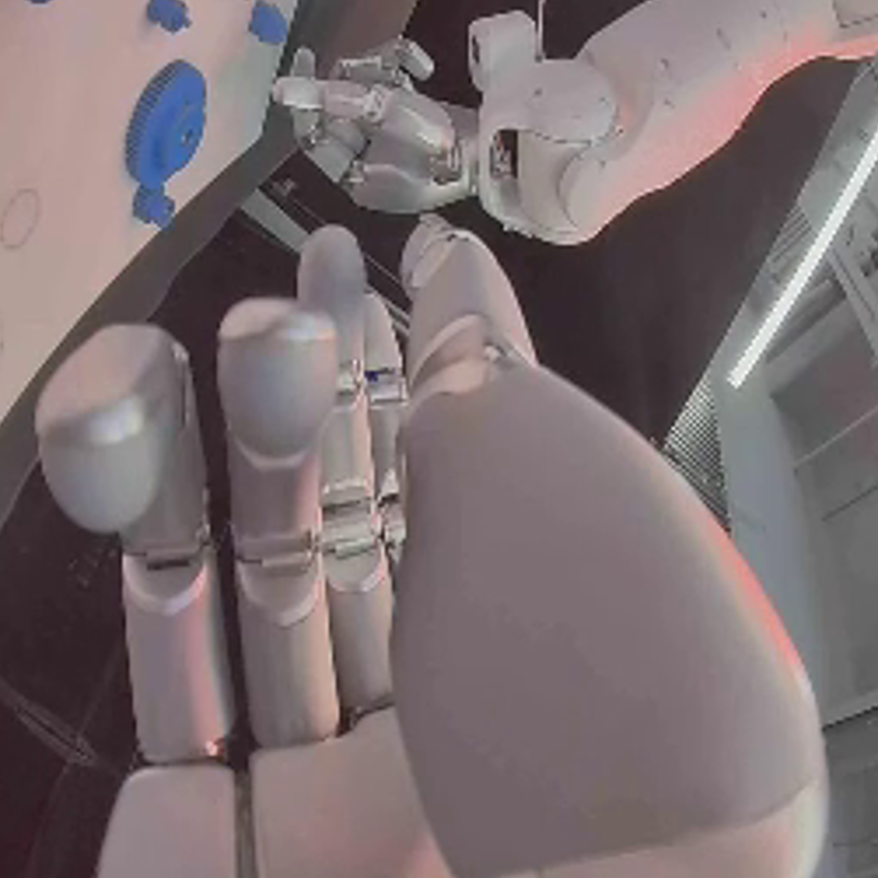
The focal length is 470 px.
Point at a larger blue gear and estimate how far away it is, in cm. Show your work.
Pixel: (169, 117)
Edges: (146, 187), (187, 64)
Apparent size = sqrt((187 - 146)^2 + (187 - 64)^2) = 130 px
True size ≈ 6.1 cm
Depth = focal length * true size / apparent size = 470 * 6.1 / 130 = 22.1 cm
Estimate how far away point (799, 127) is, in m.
1.11
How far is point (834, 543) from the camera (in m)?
2.63
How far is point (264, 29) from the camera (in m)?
0.26
